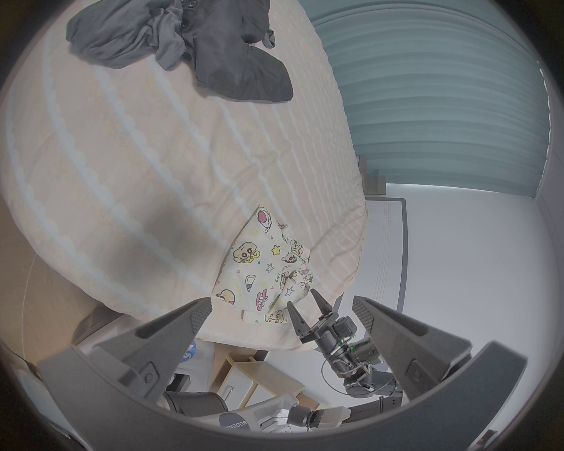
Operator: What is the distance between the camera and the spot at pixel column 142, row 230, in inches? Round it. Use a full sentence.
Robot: From the lens, the spot at pixel column 142, row 230 is about 6 in away.
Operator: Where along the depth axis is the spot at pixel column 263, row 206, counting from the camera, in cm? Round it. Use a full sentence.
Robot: The z-distance from the camera to the spot at pixel column 263, row 206 is 33 cm.
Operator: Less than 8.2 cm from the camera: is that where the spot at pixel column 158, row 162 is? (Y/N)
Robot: N
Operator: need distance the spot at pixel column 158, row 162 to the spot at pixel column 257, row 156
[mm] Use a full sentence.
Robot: The distance of the spot at pixel column 158, row 162 from the spot at pixel column 257, row 156 is about 192 mm.
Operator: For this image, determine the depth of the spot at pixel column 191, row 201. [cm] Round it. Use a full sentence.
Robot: In this image, the depth of the spot at pixel column 191, row 201 is roughly 20 cm.
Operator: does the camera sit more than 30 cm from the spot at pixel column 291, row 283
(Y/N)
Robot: Y
